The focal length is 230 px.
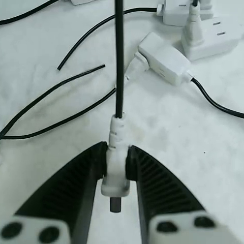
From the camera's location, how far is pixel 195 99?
0.213 m

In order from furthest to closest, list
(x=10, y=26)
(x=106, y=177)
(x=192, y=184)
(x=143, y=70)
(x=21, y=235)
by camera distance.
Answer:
(x=10, y=26) > (x=143, y=70) > (x=192, y=184) > (x=106, y=177) > (x=21, y=235)

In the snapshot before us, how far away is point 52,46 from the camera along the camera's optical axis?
0.856 feet

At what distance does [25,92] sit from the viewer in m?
0.247

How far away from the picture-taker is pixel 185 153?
0.652 feet

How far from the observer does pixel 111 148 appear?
0.133 metres

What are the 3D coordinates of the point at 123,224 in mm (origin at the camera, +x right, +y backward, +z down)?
(1, -189, 83)

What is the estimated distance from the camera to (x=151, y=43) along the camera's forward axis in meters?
0.205

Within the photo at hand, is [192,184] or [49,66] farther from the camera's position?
[49,66]

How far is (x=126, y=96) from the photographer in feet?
0.740

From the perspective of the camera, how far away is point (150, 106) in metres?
0.218

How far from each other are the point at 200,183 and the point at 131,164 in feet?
0.292

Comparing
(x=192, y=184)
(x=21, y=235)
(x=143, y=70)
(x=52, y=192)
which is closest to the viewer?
(x=21, y=235)

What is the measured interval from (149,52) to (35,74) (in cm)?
12.8

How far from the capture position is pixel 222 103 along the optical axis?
208 millimetres

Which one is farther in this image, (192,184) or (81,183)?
(192,184)

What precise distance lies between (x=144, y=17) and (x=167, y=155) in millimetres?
153

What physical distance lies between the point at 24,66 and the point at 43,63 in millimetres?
22

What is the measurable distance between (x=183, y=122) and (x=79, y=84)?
0.366 feet

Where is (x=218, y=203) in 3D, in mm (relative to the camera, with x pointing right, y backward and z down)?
(76, -182, 64)

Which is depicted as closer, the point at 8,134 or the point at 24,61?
the point at 8,134

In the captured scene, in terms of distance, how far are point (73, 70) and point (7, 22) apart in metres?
0.117

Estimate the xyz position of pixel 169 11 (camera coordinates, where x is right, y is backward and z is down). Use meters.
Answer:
(0.047, -0.229, -0.109)
